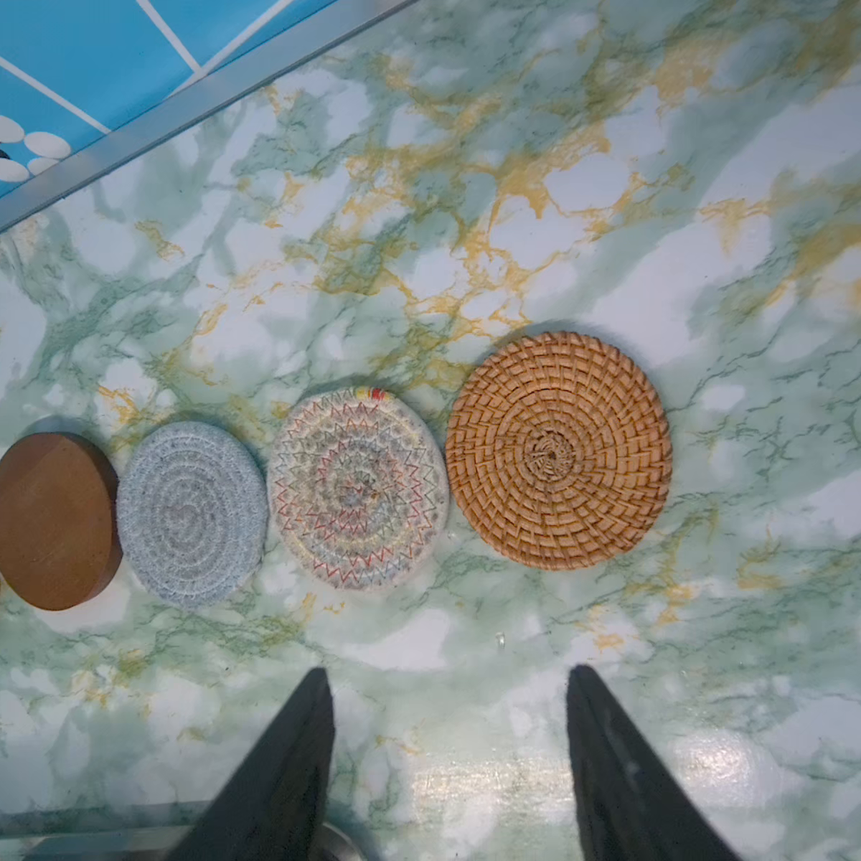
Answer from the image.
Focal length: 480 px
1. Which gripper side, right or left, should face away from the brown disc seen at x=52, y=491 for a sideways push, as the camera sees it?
Right.
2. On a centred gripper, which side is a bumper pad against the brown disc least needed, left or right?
Right.
